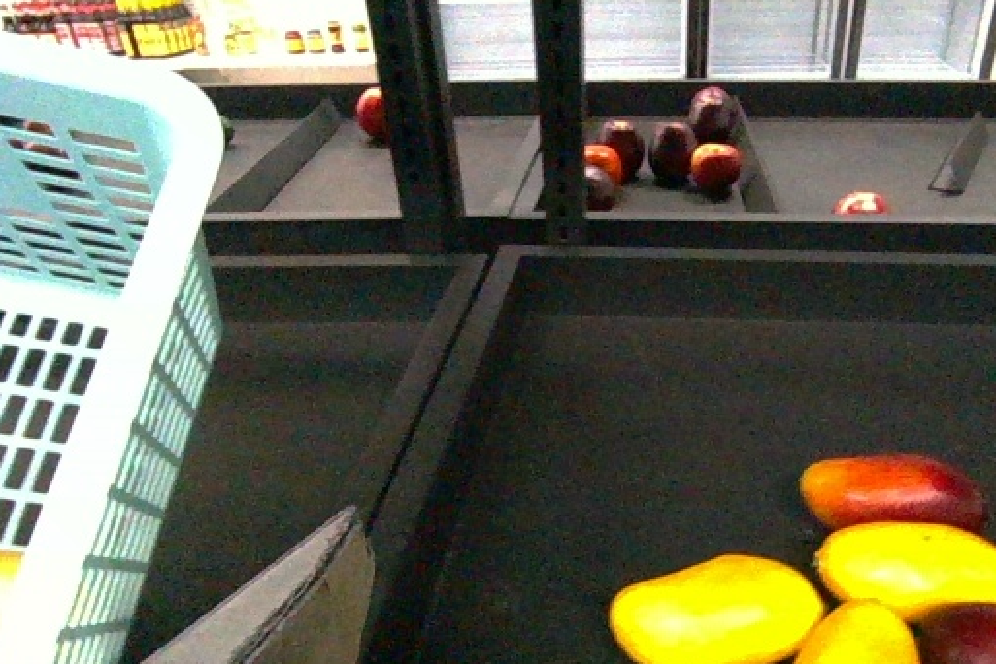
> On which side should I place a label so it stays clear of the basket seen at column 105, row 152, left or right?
right
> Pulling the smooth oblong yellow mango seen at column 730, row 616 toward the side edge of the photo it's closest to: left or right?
right
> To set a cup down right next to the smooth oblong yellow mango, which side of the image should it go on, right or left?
right
